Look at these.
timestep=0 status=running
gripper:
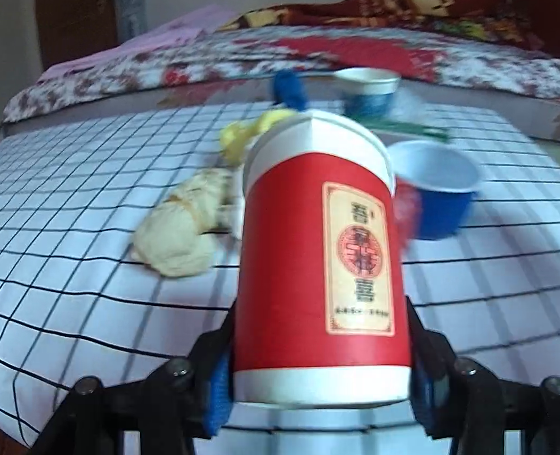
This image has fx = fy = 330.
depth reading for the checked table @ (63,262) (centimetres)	24.7
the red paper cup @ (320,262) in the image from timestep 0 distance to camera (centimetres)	6.9
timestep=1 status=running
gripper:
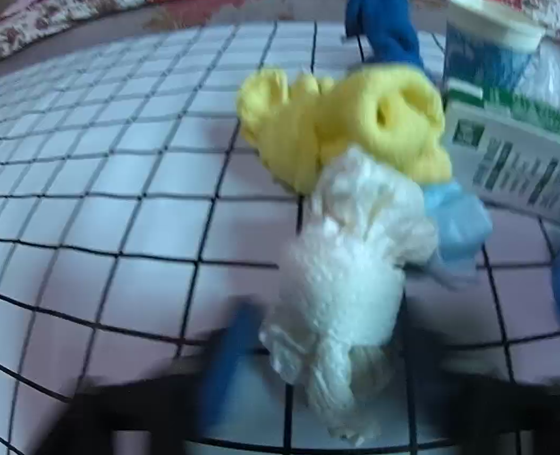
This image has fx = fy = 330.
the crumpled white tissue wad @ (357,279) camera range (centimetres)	8.8
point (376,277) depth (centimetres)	9.0
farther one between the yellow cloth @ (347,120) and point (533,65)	point (533,65)
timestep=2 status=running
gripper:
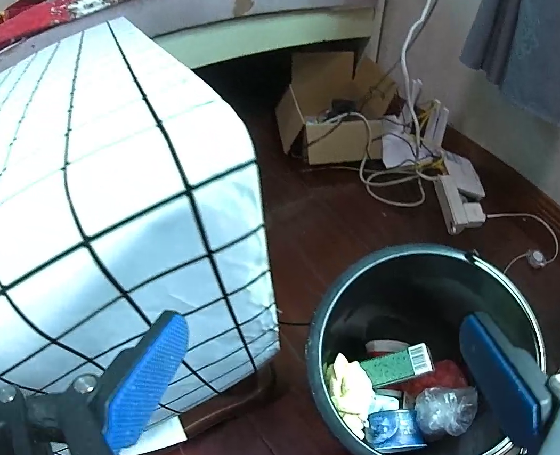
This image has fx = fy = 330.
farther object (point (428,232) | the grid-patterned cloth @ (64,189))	point (428,232)
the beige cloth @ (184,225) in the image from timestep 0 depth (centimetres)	23.4
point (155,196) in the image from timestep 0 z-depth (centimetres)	32.1
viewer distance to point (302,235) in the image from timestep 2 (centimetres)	66.4
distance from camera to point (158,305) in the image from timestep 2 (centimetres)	15.6
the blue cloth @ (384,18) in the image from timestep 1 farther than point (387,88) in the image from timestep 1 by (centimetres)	3.1
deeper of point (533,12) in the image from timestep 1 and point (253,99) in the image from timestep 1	point (533,12) in the image from timestep 1
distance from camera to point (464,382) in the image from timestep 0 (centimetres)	5.8
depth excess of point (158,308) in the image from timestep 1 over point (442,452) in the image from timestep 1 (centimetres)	4.7
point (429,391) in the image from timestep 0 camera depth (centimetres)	6.1
